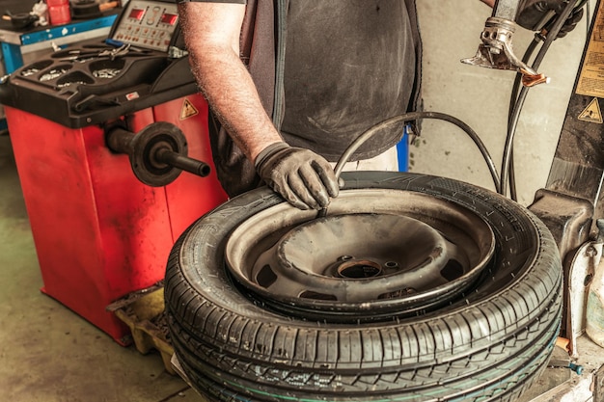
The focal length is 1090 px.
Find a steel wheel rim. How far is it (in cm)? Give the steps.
Location: (356, 262)
Endpoints: (227, 264), (493, 249)
Span in the image = sqrt((493 - 227)^2 + (264 - 249)^2) = 266 px
Actual span: about 39.8 cm
Distance = focal length * actual span / span in the image = 1090 * 39.8 / 266 = 163.1 cm
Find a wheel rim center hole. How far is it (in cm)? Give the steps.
Location: (359, 269)
Endpoints: (338, 270), (381, 269)
Span in the image = sqrt((381 - 338)^2 + (270 - 269)^2) = 43 px
Actual span: about 6.5 cm
Distance = focal length * actual span / span in the image = 1090 * 6.5 / 43 = 164.8 cm
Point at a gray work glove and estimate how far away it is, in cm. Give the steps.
Location: (297, 175)
Endpoints: (259, 154), (337, 196)
Span in the image = sqrt((337 - 259)^2 + (196 - 154)^2) = 89 px
Actual span: about 13.5 cm
Distance = focal length * actual span / span in the image = 1090 * 13.5 / 89 = 165.3 cm
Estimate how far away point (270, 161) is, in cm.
169.1
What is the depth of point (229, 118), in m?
1.79
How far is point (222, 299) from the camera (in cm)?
147.1
